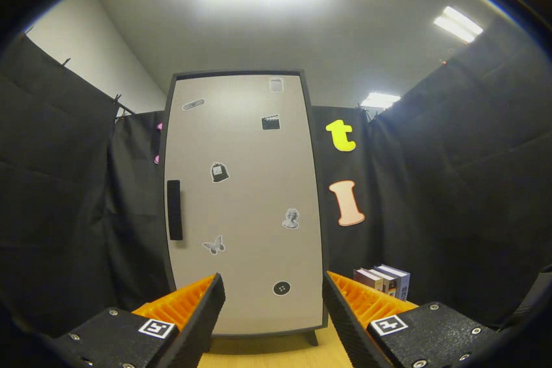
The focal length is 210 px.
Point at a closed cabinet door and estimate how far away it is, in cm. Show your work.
Location: (244, 204)
Edges: (166, 206), (319, 200)
Size in the image = sqrt((319 - 166)^2 + (206 - 200)^2) = 153 px
Actual size ≈ 33.4 cm
Distance = focal length * actual size / size in the image = 210 * 33.4 / 153 = 45.8 cm
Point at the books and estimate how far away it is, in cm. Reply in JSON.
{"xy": [388, 282], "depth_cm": 49.8}
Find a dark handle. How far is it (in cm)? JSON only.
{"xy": [174, 209], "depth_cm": 41.4}
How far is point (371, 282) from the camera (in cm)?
54.4
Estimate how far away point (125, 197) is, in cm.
110.6
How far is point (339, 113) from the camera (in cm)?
142.9
